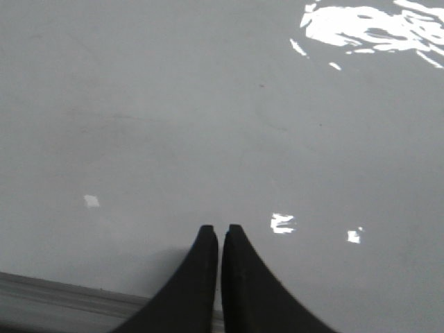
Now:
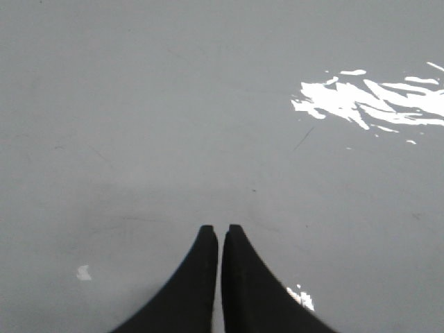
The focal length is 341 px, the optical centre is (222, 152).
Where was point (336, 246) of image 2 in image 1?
[351, 146]
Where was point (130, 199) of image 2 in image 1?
[122, 96]
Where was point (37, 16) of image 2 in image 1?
out of view
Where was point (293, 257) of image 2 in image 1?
[303, 157]
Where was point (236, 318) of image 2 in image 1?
on the gripper
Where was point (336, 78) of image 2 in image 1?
out of view
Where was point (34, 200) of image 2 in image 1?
[14, 95]
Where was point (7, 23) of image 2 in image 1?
out of view
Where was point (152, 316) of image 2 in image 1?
on the gripper
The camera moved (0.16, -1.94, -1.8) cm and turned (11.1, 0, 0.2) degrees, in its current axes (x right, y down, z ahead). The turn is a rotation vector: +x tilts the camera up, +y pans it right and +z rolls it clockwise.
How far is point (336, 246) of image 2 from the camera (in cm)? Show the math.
Same point in image 1: (351, 146)
Lens distortion: small
Corrected for the turn = (351, 146) rotated by (-11.1, 0, -0.2) degrees = (353, 212)
Parallax in y = 212 - 246 = -34 px
Pixels from centre = 212 - 152 = 60 px
Depth = (focal length × move down - pixels from centre × move ahead) / parallax = (341 × (-1.94) - 60 × (-1.8)) / (-34) = (-661.54 - (-108)) / (-34) = -553.54 / (-34) = 16.3 cm
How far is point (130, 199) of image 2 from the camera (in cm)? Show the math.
Same point in image 1: (122, 96)
Lens distortion: small
Corrected for the turn = (122, 96) rotated by (-11.1, 0, -0.2) degrees = (123, 163)
Parallax in y = 163 - 199 = -36 px
Pixels from centre = 163 - 152 = 11 px
Depth = (focal length × move down - pixels from centre × move ahead) / parallax = (341 × (-1.94) - 11 × (-1.8)) / (-36) = (-661.54 - (-19.8)) / (-36) = -641.74 / (-36) = 17.8 cm
